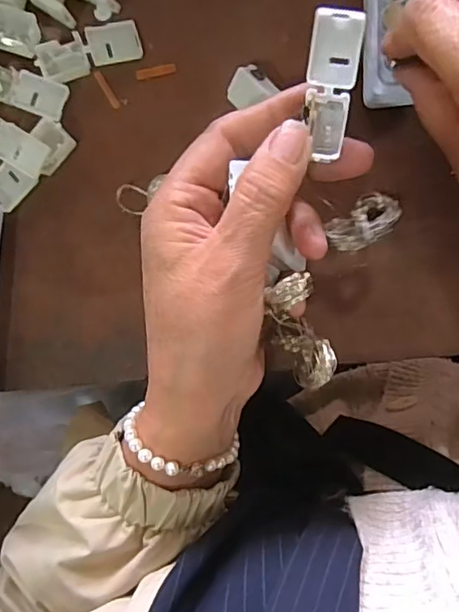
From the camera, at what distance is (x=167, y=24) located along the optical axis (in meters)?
0.315

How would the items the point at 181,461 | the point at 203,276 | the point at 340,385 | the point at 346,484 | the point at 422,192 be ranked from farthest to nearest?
1. the point at 340,385
2. the point at 346,484
3. the point at 422,192
4. the point at 181,461
5. the point at 203,276

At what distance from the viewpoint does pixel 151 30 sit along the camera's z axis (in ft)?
1.033

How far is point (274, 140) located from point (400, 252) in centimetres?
11.6

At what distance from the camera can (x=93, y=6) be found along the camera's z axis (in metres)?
0.318

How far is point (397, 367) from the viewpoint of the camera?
44.3cm

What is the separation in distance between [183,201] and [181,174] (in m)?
0.013

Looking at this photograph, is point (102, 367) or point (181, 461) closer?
point (181, 461)

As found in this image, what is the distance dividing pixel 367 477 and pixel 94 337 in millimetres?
203

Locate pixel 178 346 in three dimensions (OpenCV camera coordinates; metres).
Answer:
(-0.021, 0.018, 0.223)

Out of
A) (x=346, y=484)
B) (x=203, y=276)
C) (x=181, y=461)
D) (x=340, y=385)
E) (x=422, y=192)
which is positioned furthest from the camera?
(x=340, y=385)

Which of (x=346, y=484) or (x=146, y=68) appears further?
(x=346, y=484)

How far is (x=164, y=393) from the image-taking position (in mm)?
231

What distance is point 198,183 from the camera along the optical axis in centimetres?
23.8

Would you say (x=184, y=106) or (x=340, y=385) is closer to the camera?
(x=184, y=106)

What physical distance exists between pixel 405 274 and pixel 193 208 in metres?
0.134

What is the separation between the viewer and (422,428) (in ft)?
1.173

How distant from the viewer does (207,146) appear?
9.47 inches

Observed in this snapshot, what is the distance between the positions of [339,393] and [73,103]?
0.956 ft

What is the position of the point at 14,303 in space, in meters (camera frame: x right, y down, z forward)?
(-0.126, 0.000, 0.323)

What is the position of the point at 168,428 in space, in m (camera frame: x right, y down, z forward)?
(-0.027, 0.056, 0.236)

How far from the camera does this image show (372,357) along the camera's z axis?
305 mm

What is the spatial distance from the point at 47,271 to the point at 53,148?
0.067 m
